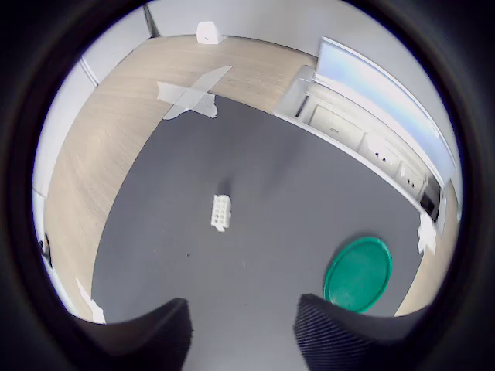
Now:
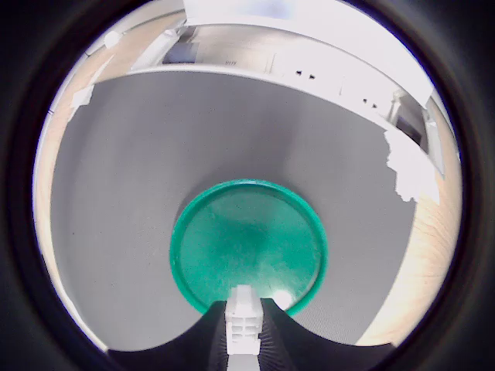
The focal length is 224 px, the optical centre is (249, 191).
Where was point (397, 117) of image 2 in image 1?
[423, 193]
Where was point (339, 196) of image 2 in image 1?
[397, 249]
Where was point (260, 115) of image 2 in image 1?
[377, 202]
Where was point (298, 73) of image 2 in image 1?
[377, 154]
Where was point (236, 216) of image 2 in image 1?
[360, 256]
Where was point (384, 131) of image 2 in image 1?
[420, 214]
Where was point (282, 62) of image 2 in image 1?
[368, 142]
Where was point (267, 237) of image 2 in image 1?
[370, 267]
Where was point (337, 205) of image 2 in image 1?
[395, 253]
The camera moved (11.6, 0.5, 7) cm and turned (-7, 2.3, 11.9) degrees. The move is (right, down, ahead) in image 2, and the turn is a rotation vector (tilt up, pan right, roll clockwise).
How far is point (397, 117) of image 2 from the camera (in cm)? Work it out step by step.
Match in image 1: (423, 193)
Lens distortion: too large to triangulate
Depth ~ 20.0 cm
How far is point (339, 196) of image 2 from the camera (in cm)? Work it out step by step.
Match in image 1: (397, 249)
Lens distortion: too large to triangulate
Depth ~ 11.3 cm
